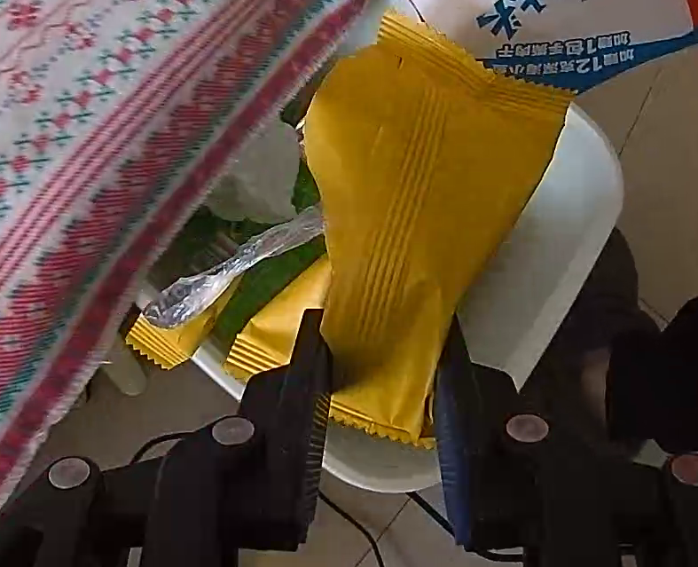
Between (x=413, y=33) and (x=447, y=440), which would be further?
(x=413, y=33)

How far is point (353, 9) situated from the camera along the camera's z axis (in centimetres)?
25.7

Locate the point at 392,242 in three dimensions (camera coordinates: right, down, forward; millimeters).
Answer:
(9, -8, 107)

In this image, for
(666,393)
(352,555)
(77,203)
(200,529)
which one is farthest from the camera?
(352,555)

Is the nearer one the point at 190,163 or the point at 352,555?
the point at 190,163

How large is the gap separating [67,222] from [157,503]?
0.137 m

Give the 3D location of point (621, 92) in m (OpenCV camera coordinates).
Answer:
(0.378, -0.253, 0.651)

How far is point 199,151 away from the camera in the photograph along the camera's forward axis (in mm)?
212

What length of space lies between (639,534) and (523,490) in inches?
0.80

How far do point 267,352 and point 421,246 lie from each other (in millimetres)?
56

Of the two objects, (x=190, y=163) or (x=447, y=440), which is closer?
(x=447, y=440)

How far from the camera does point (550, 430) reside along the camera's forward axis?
80mm

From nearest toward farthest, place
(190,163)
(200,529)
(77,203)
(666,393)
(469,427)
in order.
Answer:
(200,529)
(469,427)
(77,203)
(190,163)
(666,393)

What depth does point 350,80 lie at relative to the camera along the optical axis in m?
0.110

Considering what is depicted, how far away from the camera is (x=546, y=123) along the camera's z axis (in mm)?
109

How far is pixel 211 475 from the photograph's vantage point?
0.075 m

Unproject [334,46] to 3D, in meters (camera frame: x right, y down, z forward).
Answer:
(-0.008, -0.120, 0.258)

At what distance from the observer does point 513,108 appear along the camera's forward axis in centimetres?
10.9

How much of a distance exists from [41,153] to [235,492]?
0.155 m

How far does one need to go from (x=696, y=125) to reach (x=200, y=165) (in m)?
0.762

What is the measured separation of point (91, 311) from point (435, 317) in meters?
0.143

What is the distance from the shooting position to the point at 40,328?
0.564ft

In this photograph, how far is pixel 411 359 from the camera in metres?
0.109
